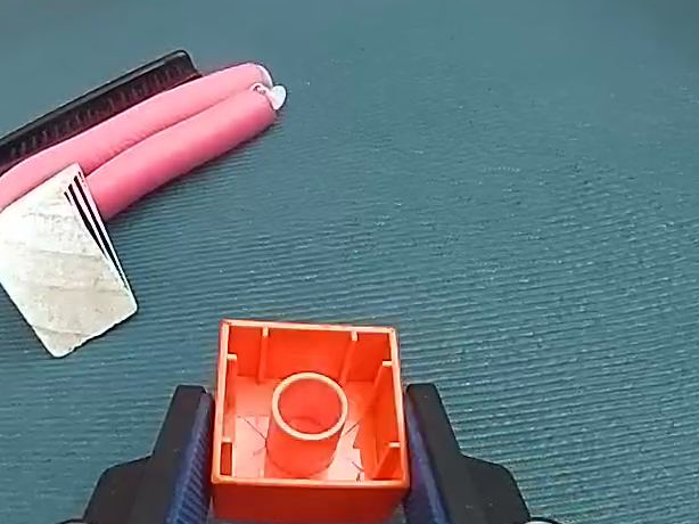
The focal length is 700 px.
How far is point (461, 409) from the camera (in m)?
0.147
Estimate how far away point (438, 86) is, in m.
0.235
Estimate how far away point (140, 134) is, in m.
0.230
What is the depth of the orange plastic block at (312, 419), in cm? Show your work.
Actual size ≈ 3.5 cm
Edges: (307, 523), (317, 325)
Apparent size = √((317 - 307)² + (523 - 325)²) = 198 px
Distance from the camera = focal length · actual size / apparent size = 700 · 3.5 / 198 = 12.4 cm
